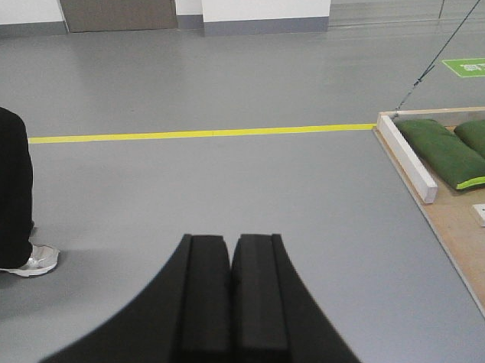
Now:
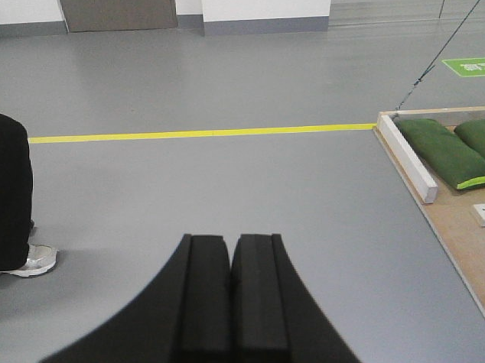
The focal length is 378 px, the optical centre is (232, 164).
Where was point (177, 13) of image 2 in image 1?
[177, 13]
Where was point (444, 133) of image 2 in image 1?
[444, 133]
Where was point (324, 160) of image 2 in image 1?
[324, 161]
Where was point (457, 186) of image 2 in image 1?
[456, 187]
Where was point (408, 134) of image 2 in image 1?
[408, 135]
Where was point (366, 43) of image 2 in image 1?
[366, 44]
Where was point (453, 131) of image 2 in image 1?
[453, 131]
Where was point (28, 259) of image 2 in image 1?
[30, 259]
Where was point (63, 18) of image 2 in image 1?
[62, 19]
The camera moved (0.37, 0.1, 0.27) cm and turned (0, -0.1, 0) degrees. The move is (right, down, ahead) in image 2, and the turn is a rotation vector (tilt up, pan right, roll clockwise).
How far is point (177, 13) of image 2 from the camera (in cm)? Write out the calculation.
Same point in image 1: (177, 13)
Lens distortion: small
Corrected for the turn = (177, 13) rotated by (0, 0.1, 0) degrees = (178, 13)
Shift in x = 178 - 177 = 1 px, too small to triangulate
Depth by eye: about 316.0 cm
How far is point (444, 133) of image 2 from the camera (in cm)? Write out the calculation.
Same point in image 1: (444, 133)
Lens distortion: small
Corrected for the turn = (444, 133) rotated by (0, 0.1, 0) degrees = (445, 133)
Shift in x = 445 - 444 = 1 px, too small to triangulate
Depth by eye: about 155.2 cm
